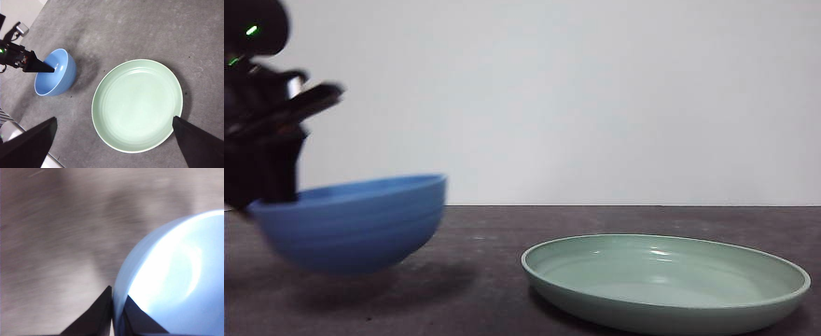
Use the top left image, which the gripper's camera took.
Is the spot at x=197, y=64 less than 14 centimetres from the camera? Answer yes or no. no
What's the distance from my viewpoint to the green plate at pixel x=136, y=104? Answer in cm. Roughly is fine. ~35 centimetres
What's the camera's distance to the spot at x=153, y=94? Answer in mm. ~338 millimetres
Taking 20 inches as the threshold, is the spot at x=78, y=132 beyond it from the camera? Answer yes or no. no
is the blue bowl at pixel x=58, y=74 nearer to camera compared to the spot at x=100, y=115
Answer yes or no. no
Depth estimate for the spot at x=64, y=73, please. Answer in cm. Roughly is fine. ~40 centimetres
